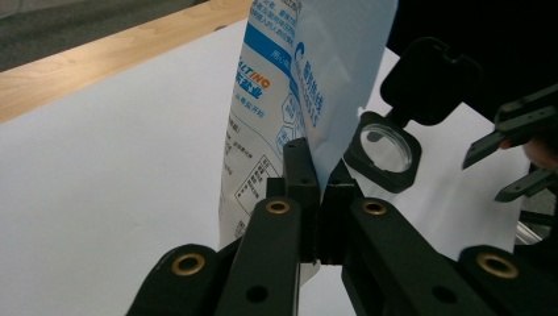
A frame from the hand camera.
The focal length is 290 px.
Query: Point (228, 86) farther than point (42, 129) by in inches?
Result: 4.0 inches
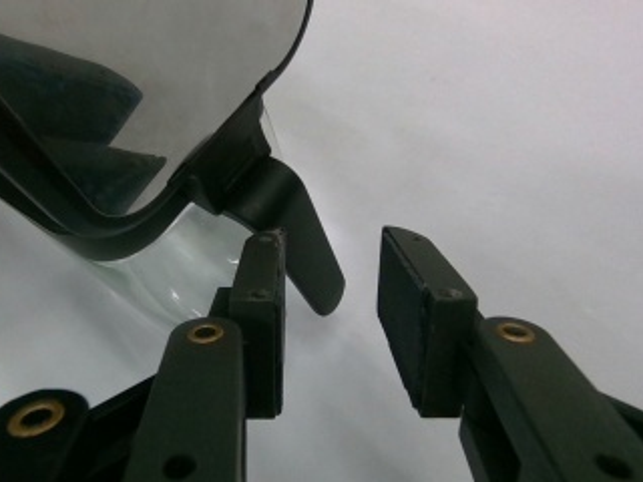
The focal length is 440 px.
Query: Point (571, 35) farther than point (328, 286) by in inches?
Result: 3.5 inches
